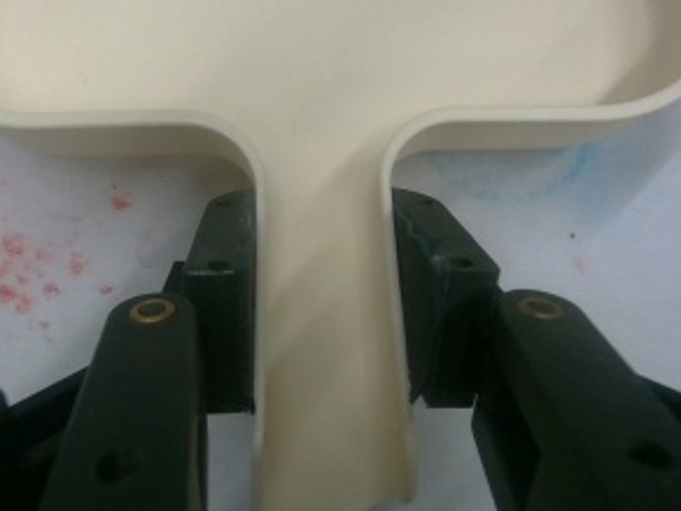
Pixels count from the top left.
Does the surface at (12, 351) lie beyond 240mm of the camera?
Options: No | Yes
No
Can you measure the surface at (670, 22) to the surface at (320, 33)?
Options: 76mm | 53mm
76mm
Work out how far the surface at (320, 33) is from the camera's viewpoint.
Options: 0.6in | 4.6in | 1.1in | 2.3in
4.6in
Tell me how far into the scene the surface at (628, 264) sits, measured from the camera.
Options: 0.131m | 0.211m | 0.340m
0.131m
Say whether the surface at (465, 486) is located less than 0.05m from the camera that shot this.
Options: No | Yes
No
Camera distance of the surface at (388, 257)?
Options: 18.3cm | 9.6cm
9.6cm
